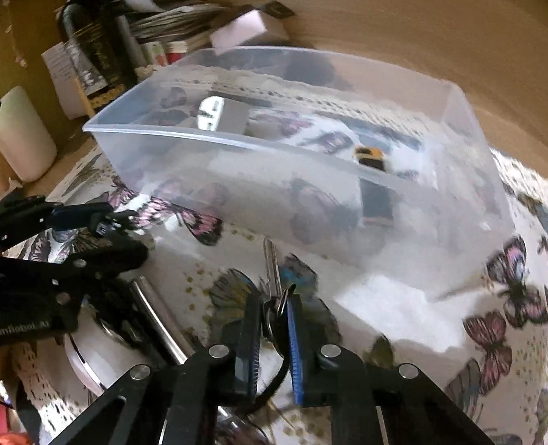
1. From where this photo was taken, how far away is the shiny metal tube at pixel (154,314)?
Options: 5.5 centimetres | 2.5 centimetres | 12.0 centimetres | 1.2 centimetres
12.0 centimetres
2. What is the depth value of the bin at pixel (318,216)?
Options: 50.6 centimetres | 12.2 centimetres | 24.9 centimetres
12.2 centimetres
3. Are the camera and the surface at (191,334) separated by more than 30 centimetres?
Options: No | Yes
No
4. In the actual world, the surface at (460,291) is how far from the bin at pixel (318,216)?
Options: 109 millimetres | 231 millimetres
109 millimetres
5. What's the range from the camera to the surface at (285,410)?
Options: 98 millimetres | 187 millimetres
98 millimetres
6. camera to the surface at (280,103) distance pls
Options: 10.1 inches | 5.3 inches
10.1 inches
